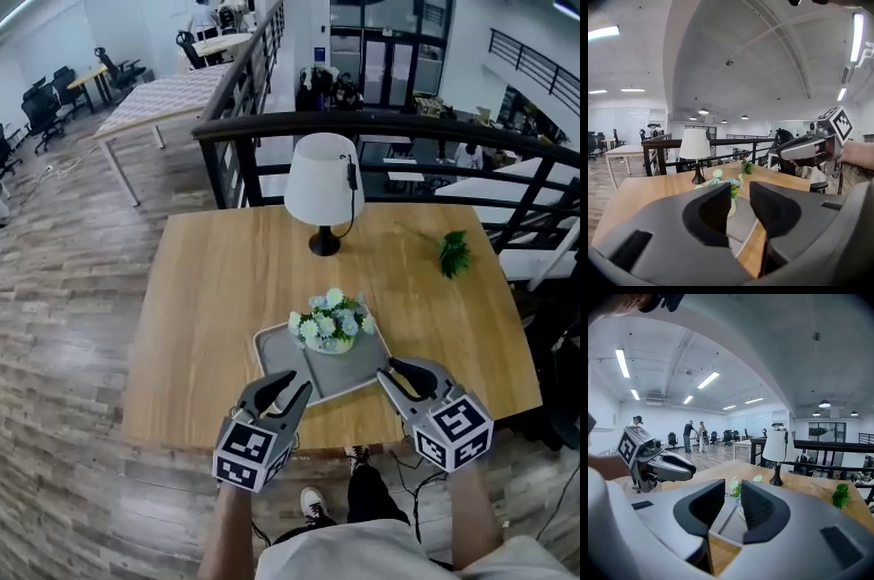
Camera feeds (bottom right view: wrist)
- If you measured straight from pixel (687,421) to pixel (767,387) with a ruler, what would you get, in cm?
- 525.8 cm or so.
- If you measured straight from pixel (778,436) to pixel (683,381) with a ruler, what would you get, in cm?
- 441.6 cm or so.
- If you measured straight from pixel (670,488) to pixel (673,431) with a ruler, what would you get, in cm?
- 543.8 cm or so.
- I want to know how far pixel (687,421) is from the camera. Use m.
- 5.246 m or so.
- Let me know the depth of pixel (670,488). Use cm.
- 43.9 cm from the camera.
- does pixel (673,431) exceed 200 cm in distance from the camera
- yep
